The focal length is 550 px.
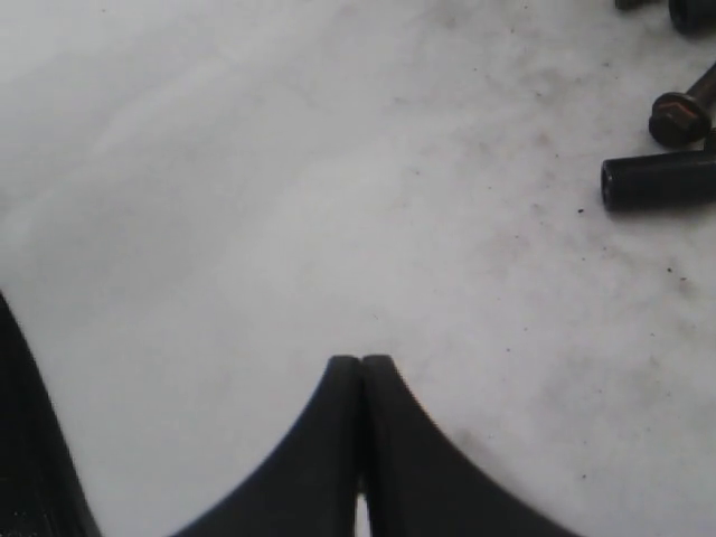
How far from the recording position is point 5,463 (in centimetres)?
21.9

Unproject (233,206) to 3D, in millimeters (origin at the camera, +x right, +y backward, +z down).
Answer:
(-56, -245, -17)

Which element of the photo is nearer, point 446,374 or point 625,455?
point 625,455

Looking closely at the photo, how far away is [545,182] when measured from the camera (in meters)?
0.209

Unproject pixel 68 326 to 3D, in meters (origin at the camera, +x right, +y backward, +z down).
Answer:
(-0.127, -0.243, 0.036)

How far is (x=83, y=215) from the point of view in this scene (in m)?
0.267

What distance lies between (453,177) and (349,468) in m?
0.161

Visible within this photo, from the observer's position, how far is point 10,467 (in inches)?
8.58

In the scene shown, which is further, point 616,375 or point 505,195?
point 505,195

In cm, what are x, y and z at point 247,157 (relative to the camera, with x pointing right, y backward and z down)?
(-5.2, -25.4, -4.0)

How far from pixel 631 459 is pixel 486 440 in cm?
4.3

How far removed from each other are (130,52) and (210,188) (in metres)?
0.114

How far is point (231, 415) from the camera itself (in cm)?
20.6

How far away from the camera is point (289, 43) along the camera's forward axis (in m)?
0.277

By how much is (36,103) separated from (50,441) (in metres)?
0.191

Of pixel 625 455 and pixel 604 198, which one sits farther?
pixel 604 198

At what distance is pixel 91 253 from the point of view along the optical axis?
0.256m

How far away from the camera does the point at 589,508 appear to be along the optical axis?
0.164 meters

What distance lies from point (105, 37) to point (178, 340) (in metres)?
0.198

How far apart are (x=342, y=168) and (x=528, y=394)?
11.8cm

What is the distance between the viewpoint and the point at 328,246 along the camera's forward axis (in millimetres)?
223

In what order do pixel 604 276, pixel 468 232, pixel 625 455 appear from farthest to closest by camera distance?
pixel 468 232 → pixel 604 276 → pixel 625 455

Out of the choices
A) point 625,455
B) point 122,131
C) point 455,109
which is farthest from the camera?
point 122,131
